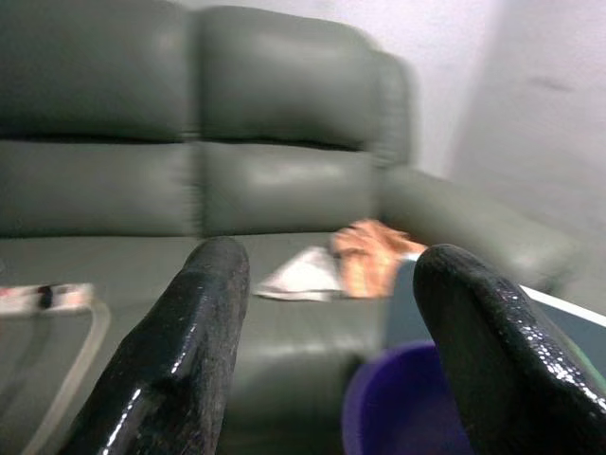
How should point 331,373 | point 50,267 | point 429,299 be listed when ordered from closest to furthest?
1. point 429,299
2. point 331,373
3. point 50,267

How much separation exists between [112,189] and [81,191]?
0.210 ft

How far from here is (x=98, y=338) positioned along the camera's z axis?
608 mm

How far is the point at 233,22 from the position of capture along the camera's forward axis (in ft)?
3.12

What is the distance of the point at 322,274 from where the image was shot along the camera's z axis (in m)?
0.87

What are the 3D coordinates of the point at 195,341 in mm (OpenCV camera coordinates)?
(-18, 18, 60)

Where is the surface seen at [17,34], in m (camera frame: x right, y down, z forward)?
(-0.625, -0.414, 0.824)

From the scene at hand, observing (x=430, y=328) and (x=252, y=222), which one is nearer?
(x=430, y=328)

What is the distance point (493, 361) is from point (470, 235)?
35.29 inches

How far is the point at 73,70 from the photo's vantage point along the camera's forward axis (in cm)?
85.3

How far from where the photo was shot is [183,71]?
3.039 feet

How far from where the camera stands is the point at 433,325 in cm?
9.5

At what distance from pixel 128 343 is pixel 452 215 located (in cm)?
96.4

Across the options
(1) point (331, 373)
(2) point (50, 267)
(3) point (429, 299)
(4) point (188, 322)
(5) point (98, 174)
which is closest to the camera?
(4) point (188, 322)

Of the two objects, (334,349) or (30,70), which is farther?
(30,70)

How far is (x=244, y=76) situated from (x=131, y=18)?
0.932 ft

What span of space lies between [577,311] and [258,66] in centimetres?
83.0

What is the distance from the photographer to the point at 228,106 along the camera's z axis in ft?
3.15

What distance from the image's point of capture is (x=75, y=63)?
2.792 ft

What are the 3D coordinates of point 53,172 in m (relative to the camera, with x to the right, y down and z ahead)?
(-0.577, -0.125, 0.866)

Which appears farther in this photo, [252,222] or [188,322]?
[252,222]

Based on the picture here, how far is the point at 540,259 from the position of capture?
836 mm

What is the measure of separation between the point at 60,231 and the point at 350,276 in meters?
0.67
